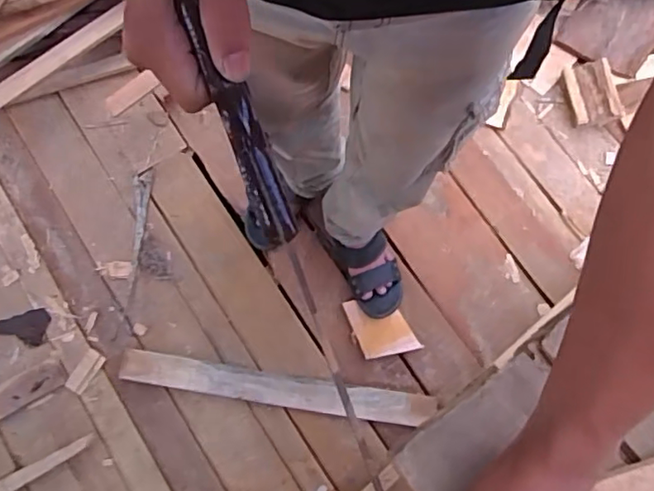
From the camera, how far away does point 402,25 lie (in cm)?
50.9

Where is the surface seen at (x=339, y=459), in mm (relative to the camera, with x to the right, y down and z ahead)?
(18, 400, 1127)

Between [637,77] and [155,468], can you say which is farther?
[637,77]

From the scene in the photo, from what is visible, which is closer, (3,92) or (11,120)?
(3,92)

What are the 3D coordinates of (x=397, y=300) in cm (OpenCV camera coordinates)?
(13.7, 10.9, 120.9)

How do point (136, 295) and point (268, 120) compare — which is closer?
point (268, 120)

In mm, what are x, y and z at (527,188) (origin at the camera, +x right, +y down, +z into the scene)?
(424, -126, 1298)

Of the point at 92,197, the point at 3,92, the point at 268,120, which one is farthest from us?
the point at 92,197

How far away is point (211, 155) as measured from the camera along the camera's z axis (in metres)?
1.25

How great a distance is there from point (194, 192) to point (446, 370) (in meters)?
0.63

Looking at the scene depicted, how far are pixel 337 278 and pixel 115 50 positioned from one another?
2.357ft

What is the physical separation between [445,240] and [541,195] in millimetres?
234

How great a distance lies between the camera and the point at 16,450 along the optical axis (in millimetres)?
1085

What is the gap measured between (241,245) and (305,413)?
359mm

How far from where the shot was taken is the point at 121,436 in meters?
1.11

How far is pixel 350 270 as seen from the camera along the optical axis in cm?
120.5

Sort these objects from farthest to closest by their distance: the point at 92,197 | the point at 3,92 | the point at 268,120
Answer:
the point at 92,197 > the point at 3,92 > the point at 268,120

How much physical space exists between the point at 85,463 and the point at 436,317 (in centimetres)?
74.3

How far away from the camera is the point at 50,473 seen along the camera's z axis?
108.7cm

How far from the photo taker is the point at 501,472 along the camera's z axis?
35.8 cm

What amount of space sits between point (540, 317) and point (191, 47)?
42.75 inches

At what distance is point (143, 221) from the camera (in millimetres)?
1209

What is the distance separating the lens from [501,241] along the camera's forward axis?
1.26m
